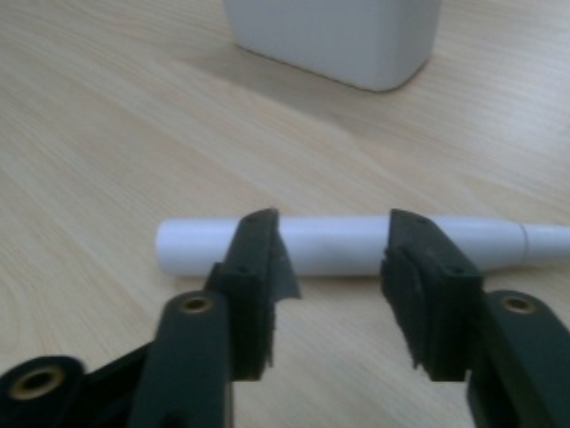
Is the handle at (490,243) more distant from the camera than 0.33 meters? no
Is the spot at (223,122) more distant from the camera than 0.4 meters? no
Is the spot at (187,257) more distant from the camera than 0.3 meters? no
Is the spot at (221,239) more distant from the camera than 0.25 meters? no
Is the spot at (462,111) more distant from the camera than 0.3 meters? no
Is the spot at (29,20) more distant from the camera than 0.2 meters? yes
